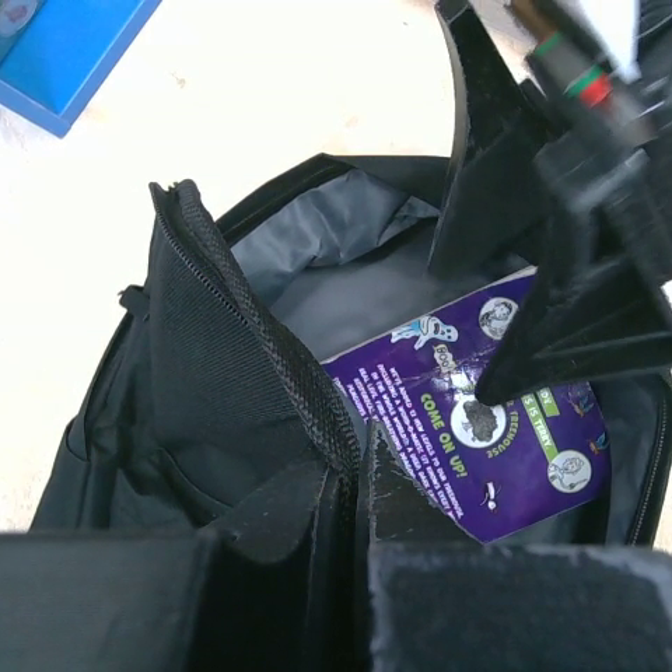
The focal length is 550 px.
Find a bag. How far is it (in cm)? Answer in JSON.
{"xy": [339, 273], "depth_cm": 31.9}
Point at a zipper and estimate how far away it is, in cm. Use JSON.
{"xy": [662, 441], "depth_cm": 29.3}
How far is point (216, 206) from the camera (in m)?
0.36
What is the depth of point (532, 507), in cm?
29.4
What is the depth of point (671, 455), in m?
0.29
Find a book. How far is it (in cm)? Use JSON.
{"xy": [510, 465], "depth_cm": 29.4}
